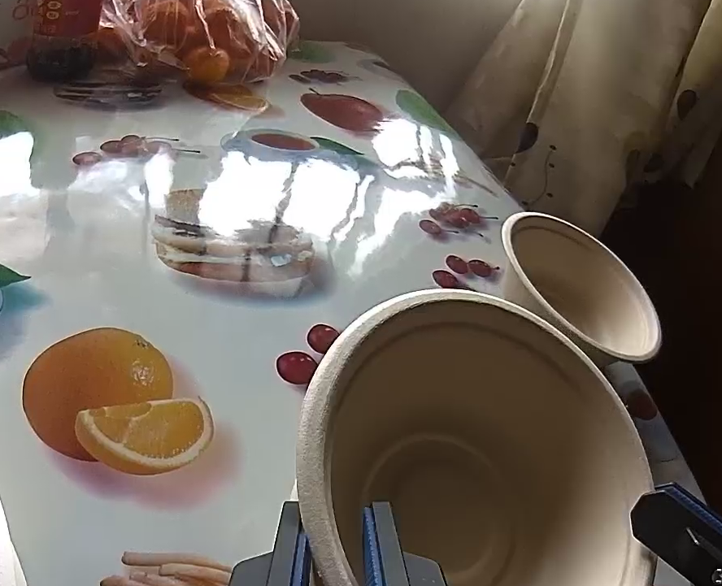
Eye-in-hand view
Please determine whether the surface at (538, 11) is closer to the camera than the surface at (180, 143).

No.

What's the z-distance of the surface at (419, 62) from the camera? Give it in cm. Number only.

73.8

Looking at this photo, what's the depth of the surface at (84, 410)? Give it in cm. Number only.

17.0

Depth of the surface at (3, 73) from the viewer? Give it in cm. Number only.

32.5

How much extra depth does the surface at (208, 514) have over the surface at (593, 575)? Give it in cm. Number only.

2.3

